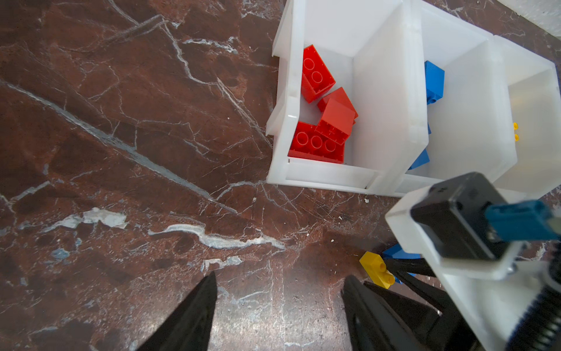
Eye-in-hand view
**Question:** Which direction, right or left, must x grow across the image so that the blue lego at <433, 71> gets a smaller x than the red lego at <318, 81>?
**Answer:** left

**Question:** Is it true or false that the blue lego at <433, 71> lies on the side of the red lego at <318, 81> opposite the right?
**Answer:** false

